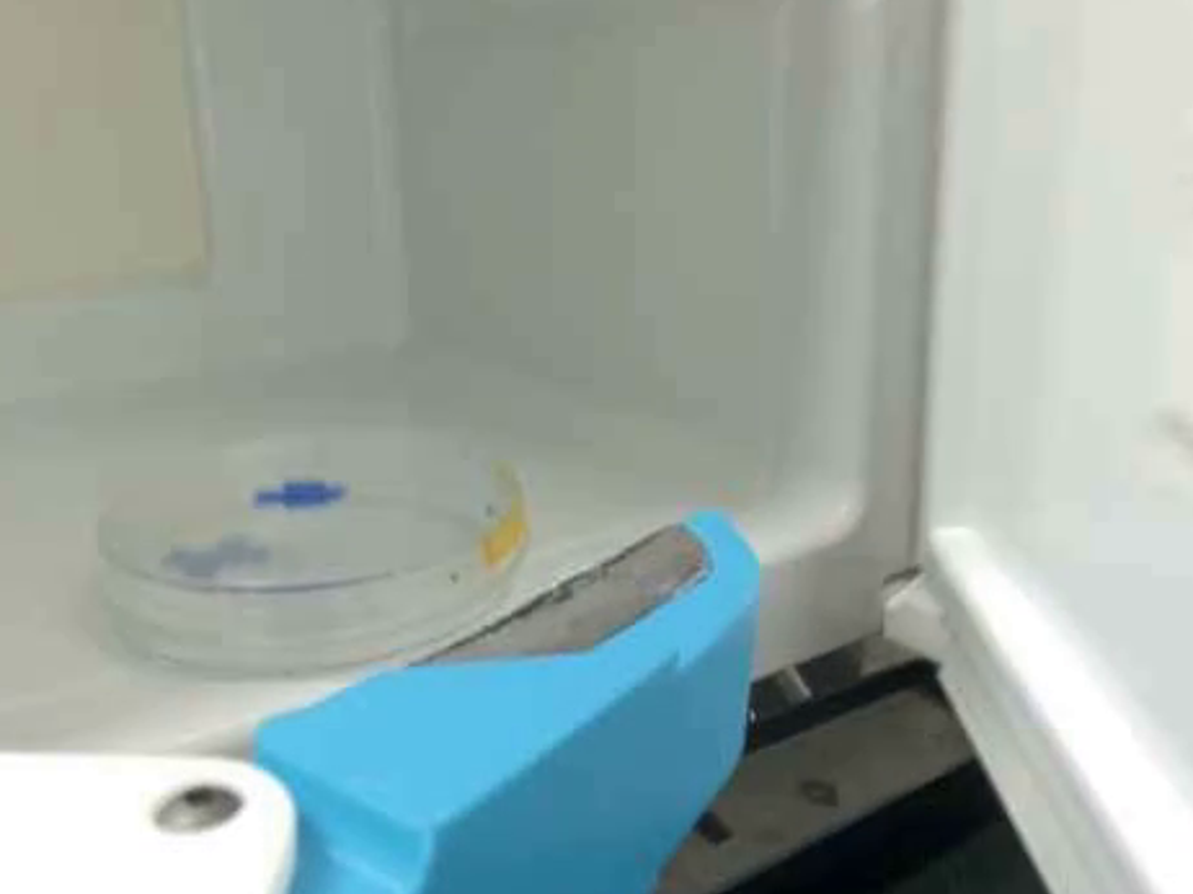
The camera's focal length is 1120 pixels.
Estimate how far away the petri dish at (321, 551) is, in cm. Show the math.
Real size ~ 10.3 cm
Edge pixels: (102, 567), (525, 539)
Size in the image = sqrt((525 - 102)**2 + (567 - 539)**2) = 424 px
Depth = focal length * real size / size in the image = 1120 * 10.3 / 424 = 27.2 cm
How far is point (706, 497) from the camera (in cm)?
31.7
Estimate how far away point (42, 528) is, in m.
0.311
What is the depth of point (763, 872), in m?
0.235
